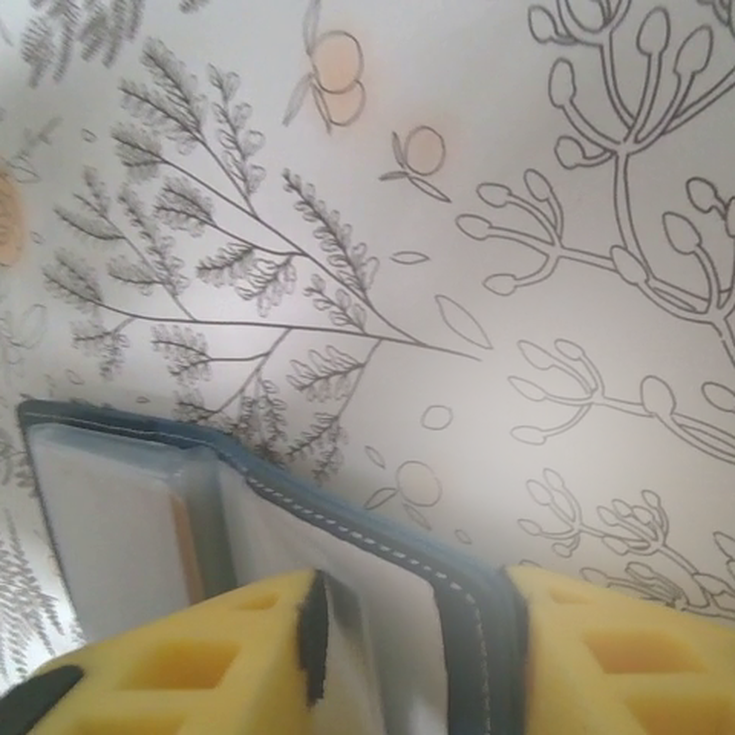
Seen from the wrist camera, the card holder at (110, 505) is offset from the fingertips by 6.9 centimetres left.
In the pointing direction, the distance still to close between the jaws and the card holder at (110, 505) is 4.2 centimetres.
